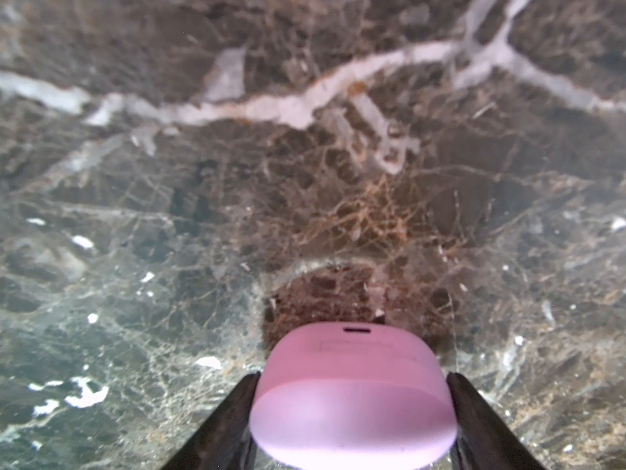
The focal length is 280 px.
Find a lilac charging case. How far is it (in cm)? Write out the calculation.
Position in the image: (352, 406)
Endpoints: (255, 396), (450, 396)
Size in the image = 450 - 255 = 195 px
Actual size ~ 5.3 cm
Distance from the camera = focal length * actual size / size in the image = 280 * 5.3 / 195 = 7.6 cm
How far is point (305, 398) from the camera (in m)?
0.074
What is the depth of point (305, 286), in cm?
9.0
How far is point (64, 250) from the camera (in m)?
0.086
